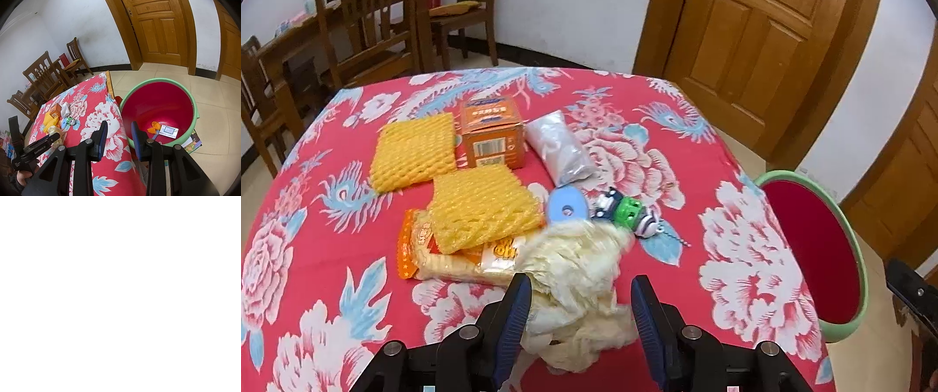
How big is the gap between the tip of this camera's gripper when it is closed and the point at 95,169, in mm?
130

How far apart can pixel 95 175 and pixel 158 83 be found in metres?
0.34

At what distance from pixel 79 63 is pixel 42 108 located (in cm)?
136.8

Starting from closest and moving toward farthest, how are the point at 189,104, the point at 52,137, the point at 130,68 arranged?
the point at 52,137 → the point at 189,104 → the point at 130,68

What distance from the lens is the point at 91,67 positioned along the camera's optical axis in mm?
1911

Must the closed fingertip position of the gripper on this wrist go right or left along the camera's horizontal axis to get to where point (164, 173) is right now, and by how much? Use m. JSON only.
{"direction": "right", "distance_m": 0.027}

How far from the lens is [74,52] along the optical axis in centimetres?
160.4

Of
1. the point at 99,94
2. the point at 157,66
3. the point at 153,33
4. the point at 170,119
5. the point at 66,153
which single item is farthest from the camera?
the point at 157,66

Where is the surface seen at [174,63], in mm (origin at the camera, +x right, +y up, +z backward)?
(862, 560, -1182)

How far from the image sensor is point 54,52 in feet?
6.33

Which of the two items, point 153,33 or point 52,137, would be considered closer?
point 52,137

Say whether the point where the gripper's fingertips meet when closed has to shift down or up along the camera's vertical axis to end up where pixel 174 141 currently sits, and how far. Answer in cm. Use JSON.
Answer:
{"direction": "down", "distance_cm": 5.1}

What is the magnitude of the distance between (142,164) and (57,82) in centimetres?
129.8

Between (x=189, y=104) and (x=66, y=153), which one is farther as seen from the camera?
(x=189, y=104)

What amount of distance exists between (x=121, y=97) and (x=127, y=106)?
31.64 inches

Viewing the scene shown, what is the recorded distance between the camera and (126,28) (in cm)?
101.7

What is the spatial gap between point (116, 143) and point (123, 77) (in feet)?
4.30

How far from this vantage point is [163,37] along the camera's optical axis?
3.243 feet

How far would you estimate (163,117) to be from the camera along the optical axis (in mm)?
417

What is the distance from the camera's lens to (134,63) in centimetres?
134.1

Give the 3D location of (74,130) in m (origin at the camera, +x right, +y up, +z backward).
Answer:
(-0.142, -0.095, -0.254)

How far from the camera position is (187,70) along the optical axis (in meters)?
1.01

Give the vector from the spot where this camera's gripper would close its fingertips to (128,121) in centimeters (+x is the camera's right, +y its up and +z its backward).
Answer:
(3.2, -4.5, -20.9)

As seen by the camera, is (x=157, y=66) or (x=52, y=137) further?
(x=157, y=66)

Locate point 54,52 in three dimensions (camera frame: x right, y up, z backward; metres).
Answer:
(-1.895, 1.363, -1.904)

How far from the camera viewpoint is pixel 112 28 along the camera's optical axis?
102.2cm

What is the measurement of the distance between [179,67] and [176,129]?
1.19m
